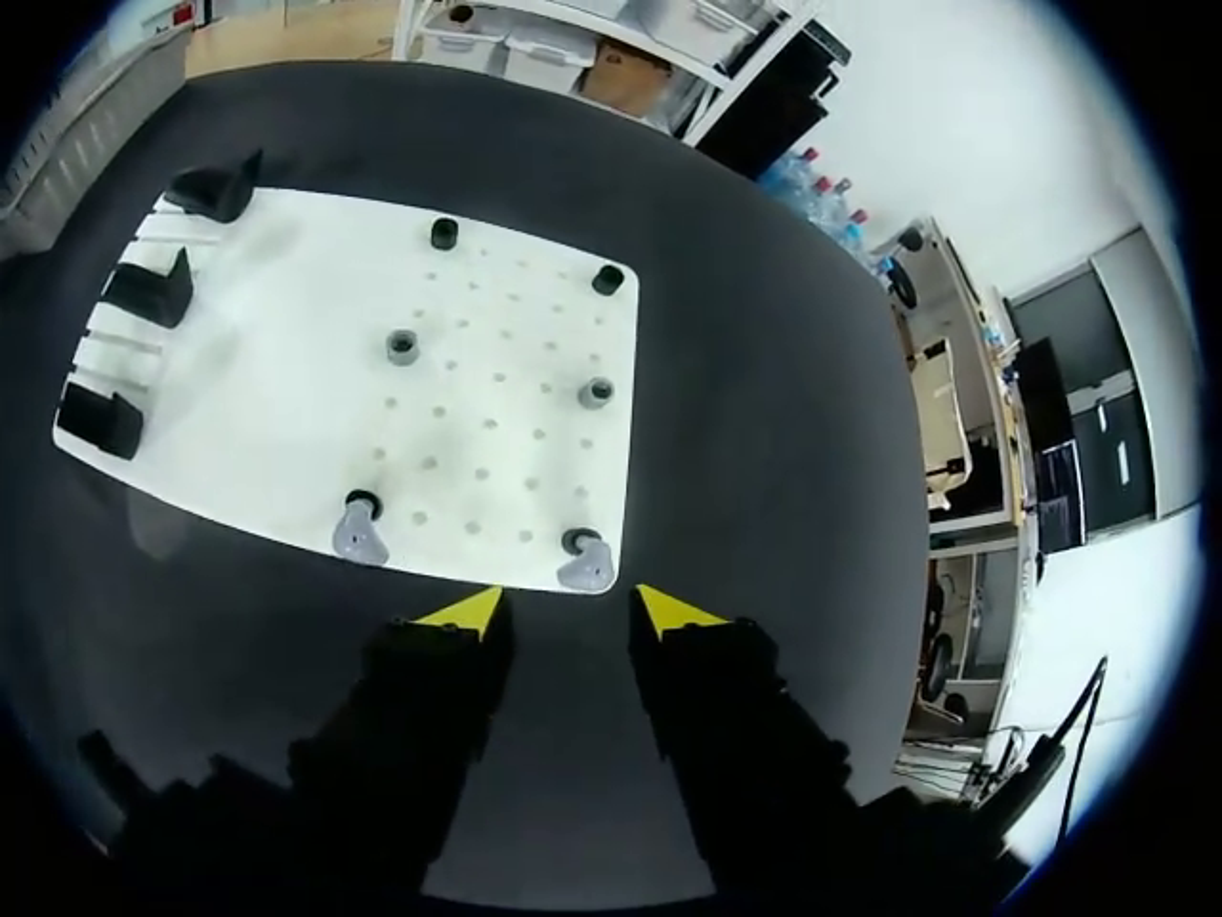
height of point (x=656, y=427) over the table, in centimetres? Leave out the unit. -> 0.0
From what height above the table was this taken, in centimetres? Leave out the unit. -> 15.4
